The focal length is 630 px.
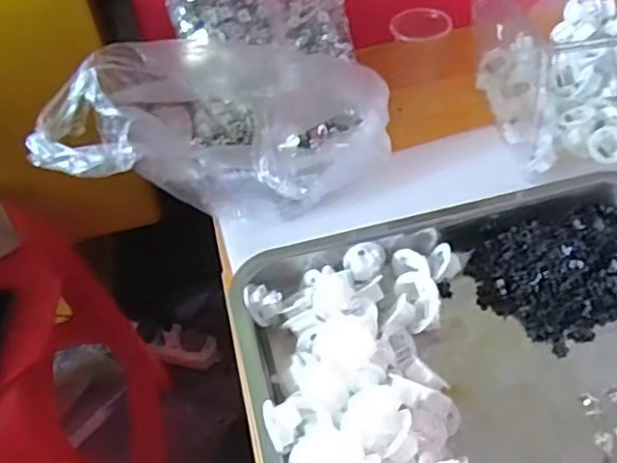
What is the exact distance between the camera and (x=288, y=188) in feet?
1.555

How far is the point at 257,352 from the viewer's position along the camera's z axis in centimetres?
45.6

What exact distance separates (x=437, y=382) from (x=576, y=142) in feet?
0.988

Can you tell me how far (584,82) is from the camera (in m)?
0.633

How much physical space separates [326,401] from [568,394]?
0.593 ft

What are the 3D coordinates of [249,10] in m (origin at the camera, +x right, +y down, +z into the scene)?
(-0.064, -0.238, 0.674)

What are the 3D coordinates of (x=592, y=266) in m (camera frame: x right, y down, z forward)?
(0.225, 0.028, 0.497)

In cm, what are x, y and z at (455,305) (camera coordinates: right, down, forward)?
(12.1, 6.1, 51.5)

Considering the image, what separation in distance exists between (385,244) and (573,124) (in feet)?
0.803

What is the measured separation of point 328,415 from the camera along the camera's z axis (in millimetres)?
413

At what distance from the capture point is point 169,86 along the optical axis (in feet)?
1.796

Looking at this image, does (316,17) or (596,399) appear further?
(316,17)

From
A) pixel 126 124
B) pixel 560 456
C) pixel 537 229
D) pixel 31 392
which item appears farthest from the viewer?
pixel 31 392

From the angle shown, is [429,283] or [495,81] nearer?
[429,283]

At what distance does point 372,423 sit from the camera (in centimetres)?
40.3

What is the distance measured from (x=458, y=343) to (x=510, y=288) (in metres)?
0.061

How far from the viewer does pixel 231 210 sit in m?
0.594

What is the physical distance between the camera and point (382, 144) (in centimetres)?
50.8

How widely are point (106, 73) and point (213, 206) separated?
0.527 ft

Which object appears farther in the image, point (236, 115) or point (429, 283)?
point (236, 115)

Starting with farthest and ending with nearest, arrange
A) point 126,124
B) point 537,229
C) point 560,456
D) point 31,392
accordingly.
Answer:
1. point 31,392
2. point 537,229
3. point 126,124
4. point 560,456

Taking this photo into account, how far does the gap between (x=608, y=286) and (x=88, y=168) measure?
42.0 cm

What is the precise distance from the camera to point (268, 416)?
40.7 cm
